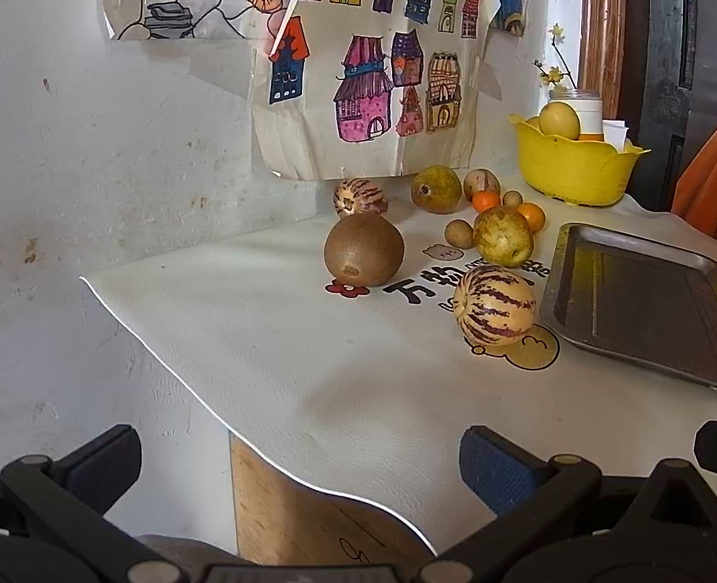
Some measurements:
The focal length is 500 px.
[request] Is the yellow-green pear at (502, 236) nearer the camera than the large striped melon at (494, 307), or is it the reverse?
[reply] The large striped melon.
[request] What depth does the camera see pixel (362, 485) at?
[reply] 202 millimetres.
[request] Find out if the empty metal tray at (699, 374) is farther than 700 millimetres from the camera
Reply YES or NO.
[reply] NO.
[request] What's the range from the camera to the brown kiwi-like fruit at (363, 250)?
[reply] 354 millimetres.
[request] Let me know the depth of pixel (14, 441).
[reply] 340 millimetres.
[request] distance from camera to pixel (505, 465)?
[reply] 116 millimetres.
